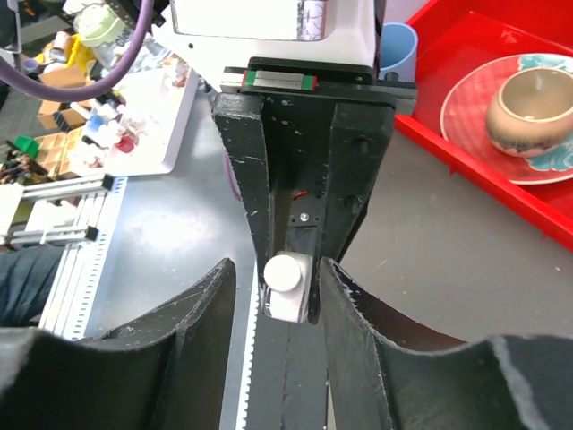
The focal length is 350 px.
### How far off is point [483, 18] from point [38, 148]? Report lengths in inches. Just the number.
87.6

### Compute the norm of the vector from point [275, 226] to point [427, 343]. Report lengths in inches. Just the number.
4.6

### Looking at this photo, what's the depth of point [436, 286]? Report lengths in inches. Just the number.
18.5

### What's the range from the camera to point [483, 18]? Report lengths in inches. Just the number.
23.5

